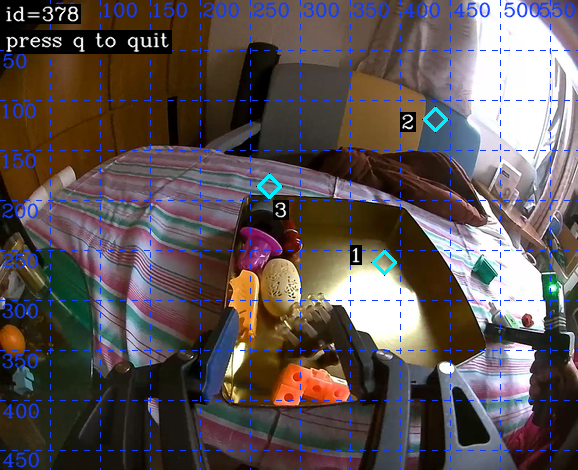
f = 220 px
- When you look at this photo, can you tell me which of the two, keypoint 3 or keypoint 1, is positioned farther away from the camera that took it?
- Keypoint 3.
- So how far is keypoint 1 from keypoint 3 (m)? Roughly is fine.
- 0.27 m.
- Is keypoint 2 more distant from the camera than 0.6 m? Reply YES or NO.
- YES.
